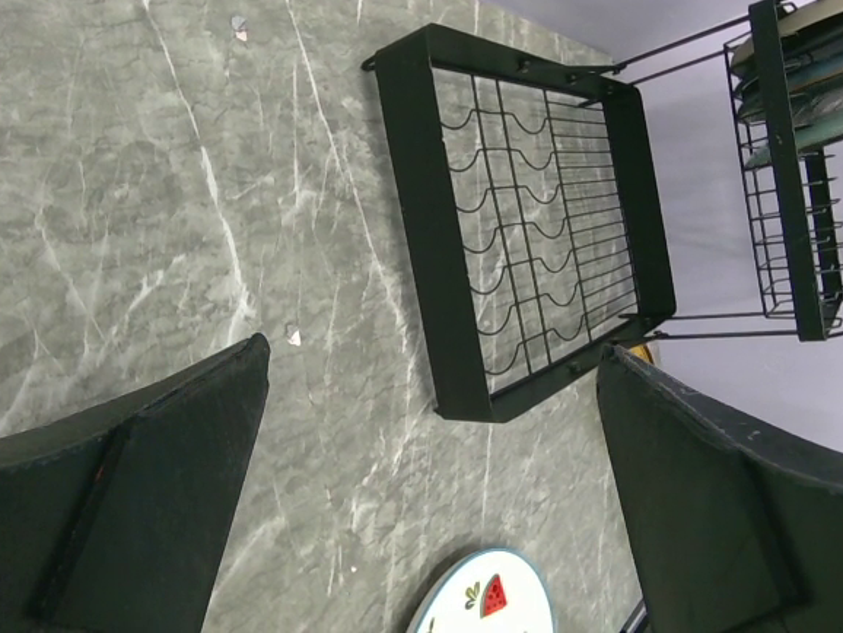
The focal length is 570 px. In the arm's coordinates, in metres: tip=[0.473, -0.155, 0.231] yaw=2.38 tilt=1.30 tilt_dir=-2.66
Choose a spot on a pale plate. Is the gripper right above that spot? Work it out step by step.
Pale plate: at (451, 610)
Where the gripper would land: (121, 390)
Gap right in the picture ≈ 0.258 m
Gap up in the picture ≈ -0.145 m
Picture right, in the arm's axes = (cos(yaw), sin(yaw)) = (cos(2.38), sin(2.38)) = (-0.724, 0.690)
Picture up, in the arm's axes = (-sin(yaw), cos(yaw)) = (-0.690, -0.724)
Move = gap right × picture right + gap up × picture up = 0.258 × (-0.724, 0.690) + (-0.145) × (-0.690, -0.724) = (-0.087, 0.283) m
Target = tip + move = (0.473, -0.155) + (-0.087, 0.283) = (0.386, 0.128) m
Length of the move = √((-0.087)² + 0.283²) = 0.296 m
Lined up (within 0.02 m)? 0.296 ≥ 0.02, so no
